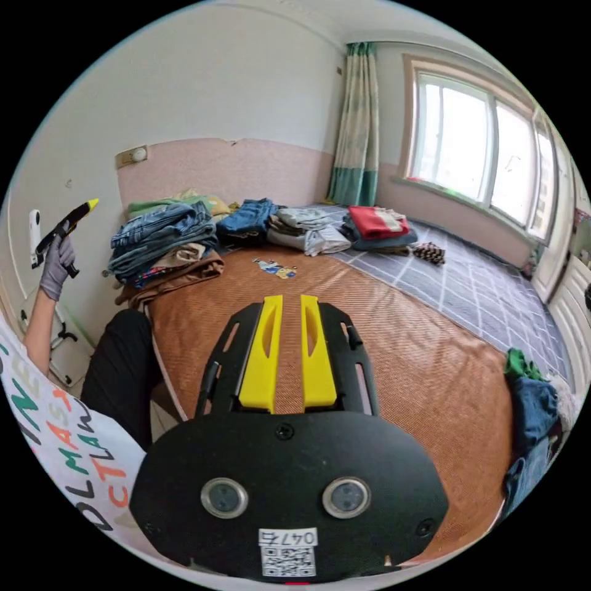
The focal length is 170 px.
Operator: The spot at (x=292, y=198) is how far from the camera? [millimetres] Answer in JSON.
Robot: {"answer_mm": 1595}
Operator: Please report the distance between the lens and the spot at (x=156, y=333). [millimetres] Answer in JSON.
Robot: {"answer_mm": 403}
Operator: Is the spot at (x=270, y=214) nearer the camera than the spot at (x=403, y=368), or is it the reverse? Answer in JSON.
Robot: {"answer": "spot at (x=403, y=368)"}
